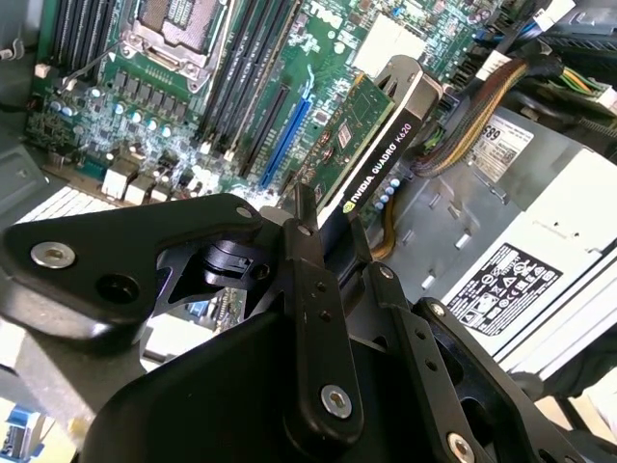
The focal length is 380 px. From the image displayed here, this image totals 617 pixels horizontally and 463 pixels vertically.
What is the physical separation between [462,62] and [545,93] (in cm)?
6.9

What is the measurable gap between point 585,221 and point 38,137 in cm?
42.7

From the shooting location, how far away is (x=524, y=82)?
0.293 metres

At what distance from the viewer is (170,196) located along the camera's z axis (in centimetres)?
35.2

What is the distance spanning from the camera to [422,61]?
0.311 metres

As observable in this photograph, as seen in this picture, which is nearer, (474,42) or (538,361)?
(474,42)

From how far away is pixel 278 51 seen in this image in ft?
0.997

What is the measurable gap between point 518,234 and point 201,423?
223 mm

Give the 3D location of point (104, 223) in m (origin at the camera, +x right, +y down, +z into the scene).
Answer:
(-0.042, -0.002, 0.078)

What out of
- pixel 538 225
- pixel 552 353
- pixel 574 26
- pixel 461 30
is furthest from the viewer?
pixel 552 353

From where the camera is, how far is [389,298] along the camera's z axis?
112mm

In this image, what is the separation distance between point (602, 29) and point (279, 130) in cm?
23.3

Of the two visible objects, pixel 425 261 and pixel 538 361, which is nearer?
pixel 425 261

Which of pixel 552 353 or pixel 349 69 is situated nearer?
pixel 349 69

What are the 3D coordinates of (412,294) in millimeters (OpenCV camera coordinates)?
(78, 48, 284)

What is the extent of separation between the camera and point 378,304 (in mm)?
108

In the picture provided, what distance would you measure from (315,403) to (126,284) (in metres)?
0.040

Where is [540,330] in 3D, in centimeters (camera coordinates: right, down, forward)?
(16.1, 6.9, 26.2)

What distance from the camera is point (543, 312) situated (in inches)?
10.04

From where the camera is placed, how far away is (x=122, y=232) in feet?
0.258

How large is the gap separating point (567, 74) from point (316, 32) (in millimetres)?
181

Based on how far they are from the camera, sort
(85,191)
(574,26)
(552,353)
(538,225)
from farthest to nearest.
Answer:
(552,353) → (85,191) → (574,26) → (538,225)

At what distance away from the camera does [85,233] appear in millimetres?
73
